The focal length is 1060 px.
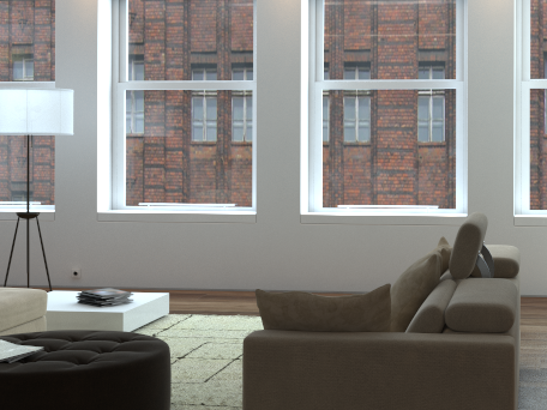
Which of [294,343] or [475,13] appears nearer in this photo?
[294,343]

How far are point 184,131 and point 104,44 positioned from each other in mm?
1050

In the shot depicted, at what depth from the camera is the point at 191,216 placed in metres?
9.53

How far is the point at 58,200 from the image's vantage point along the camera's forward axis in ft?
32.2

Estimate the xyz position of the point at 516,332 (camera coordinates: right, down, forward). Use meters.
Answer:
(1.01, 0.53, 4.37)

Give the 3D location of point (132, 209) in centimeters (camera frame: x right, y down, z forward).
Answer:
(-128, 3, 1000)

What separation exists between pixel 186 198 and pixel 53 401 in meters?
5.36

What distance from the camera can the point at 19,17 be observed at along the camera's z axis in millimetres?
10202

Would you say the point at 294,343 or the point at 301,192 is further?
the point at 301,192

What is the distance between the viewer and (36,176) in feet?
33.5

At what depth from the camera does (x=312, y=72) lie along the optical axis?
9529 mm

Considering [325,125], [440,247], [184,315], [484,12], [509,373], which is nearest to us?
[509,373]

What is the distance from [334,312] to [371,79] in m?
5.69

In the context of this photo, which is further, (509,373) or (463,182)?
(463,182)

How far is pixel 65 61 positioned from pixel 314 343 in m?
6.37

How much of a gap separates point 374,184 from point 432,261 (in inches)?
191

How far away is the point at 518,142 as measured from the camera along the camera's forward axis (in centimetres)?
913

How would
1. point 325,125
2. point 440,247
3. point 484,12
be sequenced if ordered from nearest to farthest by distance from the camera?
point 440,247 → point 484,12 → point 325,125

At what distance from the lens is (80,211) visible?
384 inches

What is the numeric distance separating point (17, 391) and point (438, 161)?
547 centimetres

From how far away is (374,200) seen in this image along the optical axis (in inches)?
373

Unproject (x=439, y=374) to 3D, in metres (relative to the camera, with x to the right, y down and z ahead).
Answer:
(0.60, 0.61, 3.84)

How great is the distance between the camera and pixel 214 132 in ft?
32.1
